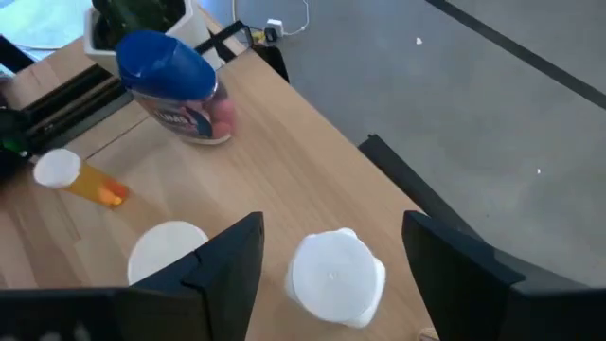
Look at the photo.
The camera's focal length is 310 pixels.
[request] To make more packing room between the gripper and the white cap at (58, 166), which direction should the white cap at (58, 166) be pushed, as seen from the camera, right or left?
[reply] left
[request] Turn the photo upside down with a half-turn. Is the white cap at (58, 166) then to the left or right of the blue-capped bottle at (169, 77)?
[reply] right
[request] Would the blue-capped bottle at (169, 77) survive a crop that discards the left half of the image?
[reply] no
